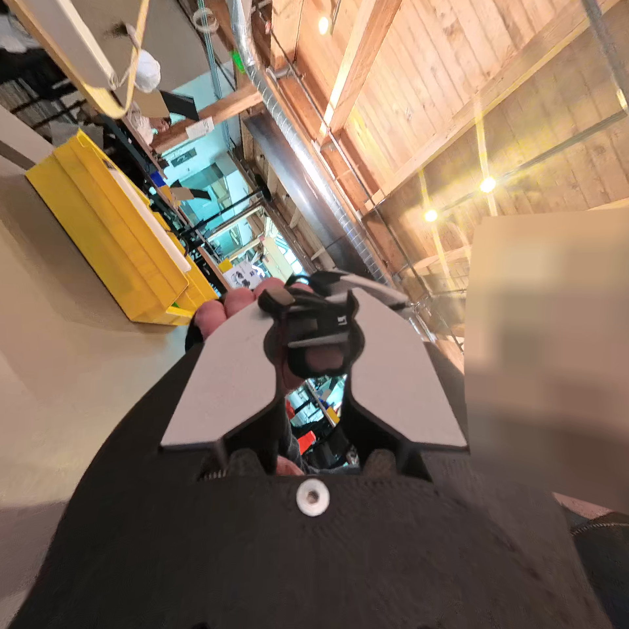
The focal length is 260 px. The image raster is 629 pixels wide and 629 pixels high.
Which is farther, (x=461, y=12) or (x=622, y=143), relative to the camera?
(x=461, y=12)

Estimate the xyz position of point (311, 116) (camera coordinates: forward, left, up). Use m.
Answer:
(4.212, 0.055, 3.155)

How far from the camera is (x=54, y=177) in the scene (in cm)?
38.5

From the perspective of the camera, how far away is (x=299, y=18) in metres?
3.45

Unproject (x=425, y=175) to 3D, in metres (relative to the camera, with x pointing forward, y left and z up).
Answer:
(3.304, -1.393, 1.741)

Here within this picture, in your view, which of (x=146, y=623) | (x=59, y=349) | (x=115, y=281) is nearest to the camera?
(x=146, y=623)

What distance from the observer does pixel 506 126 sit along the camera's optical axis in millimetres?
2286

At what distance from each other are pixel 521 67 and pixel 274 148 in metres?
3.55

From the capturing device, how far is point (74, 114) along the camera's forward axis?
10.706ft

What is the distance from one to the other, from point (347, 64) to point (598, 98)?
2.22m

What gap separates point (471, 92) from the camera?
235.0 cm

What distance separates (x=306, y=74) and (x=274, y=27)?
0.72 meters

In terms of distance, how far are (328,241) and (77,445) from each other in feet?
15.26

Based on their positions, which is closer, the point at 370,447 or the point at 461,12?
the point at 370,447

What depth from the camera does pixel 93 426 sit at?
0.708 feet

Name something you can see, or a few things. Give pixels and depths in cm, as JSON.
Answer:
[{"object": "beige table", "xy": [51, 340], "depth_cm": 23.3}, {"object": "ribbed metal duct", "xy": [306, 163], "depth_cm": 395.8}]

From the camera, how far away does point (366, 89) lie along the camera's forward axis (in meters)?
3.27

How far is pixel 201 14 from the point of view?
4.05 m
